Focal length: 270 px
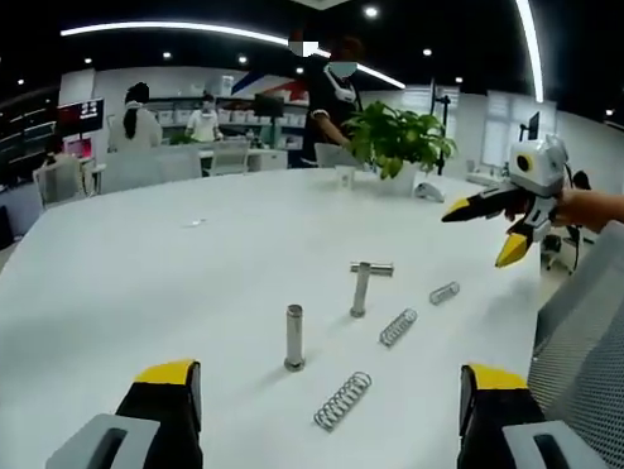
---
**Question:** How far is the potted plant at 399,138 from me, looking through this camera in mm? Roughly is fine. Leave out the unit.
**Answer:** 761

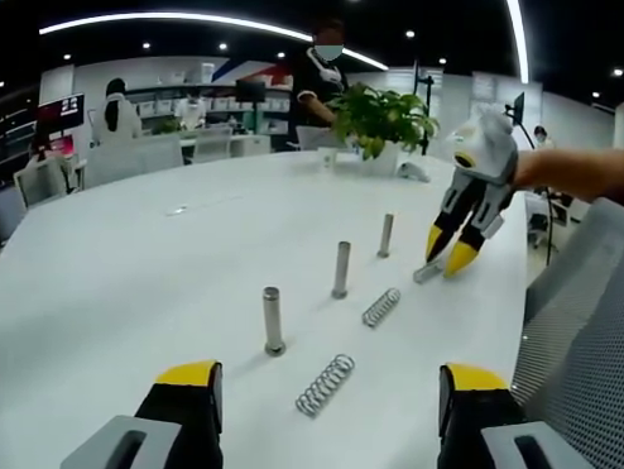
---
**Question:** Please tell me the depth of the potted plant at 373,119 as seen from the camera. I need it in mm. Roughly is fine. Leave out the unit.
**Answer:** 759

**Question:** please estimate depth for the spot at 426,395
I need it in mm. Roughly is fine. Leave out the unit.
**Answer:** 154

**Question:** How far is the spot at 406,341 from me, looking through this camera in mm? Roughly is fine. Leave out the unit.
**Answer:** 205

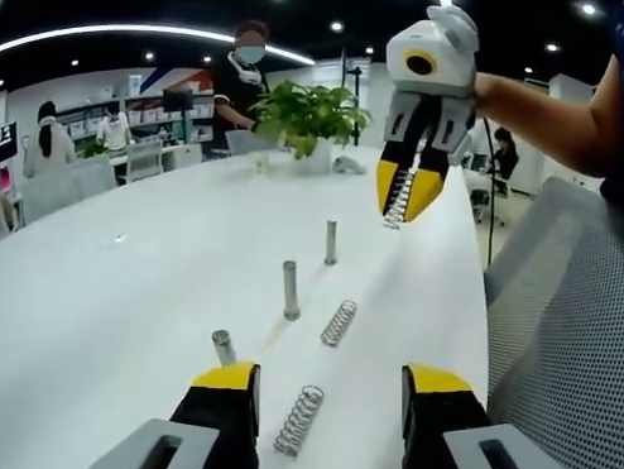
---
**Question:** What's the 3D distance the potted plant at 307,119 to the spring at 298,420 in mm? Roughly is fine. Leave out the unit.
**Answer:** 768

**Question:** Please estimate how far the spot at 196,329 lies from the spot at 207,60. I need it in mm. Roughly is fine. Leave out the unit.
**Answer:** 5320

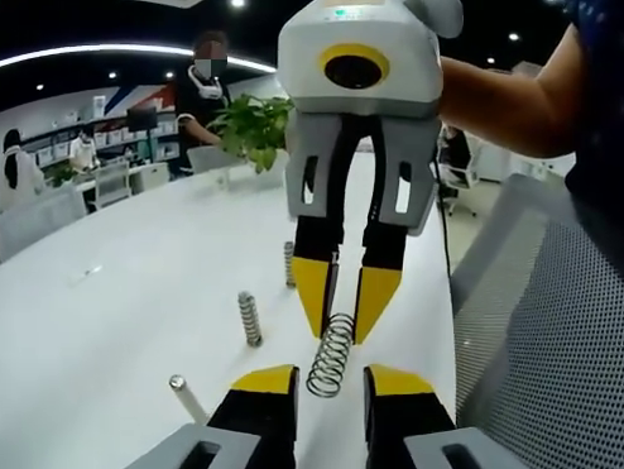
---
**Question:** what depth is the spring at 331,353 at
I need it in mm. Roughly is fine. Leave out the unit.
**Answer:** 134

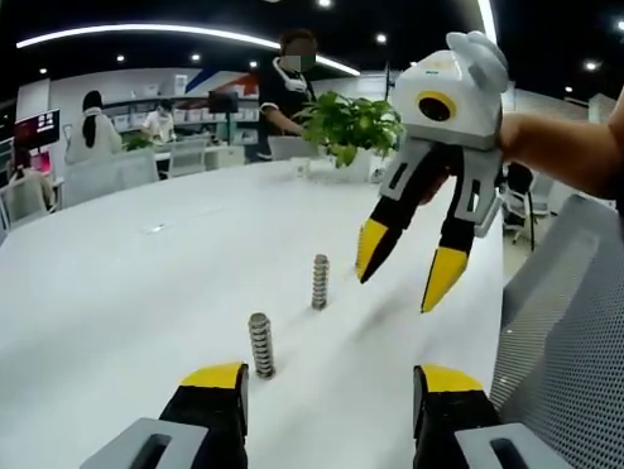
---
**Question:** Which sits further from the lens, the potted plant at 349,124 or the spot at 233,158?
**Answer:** spot at 233,158

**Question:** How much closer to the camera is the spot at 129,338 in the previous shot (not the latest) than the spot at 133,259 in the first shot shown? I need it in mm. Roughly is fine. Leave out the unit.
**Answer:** 113

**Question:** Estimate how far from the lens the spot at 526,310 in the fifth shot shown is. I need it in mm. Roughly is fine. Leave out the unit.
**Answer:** 239

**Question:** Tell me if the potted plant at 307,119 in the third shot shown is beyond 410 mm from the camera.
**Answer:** yes

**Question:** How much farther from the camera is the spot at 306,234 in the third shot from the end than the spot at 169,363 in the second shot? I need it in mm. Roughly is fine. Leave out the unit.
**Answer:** 257

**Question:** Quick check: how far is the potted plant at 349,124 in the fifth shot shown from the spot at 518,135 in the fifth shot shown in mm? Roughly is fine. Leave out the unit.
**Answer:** 649

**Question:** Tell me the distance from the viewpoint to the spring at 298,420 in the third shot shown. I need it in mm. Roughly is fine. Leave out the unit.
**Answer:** 145

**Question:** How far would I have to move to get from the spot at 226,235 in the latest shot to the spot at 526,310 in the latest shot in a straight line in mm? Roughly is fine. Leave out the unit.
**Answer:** 469

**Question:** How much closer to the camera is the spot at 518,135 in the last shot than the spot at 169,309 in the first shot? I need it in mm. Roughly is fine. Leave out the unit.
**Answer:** 66

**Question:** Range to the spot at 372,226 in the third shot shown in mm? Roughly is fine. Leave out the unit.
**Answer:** 461

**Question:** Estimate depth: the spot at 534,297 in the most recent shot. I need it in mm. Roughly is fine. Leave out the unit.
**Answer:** 235

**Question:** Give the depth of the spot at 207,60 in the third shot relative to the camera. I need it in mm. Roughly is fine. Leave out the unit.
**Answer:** 3929

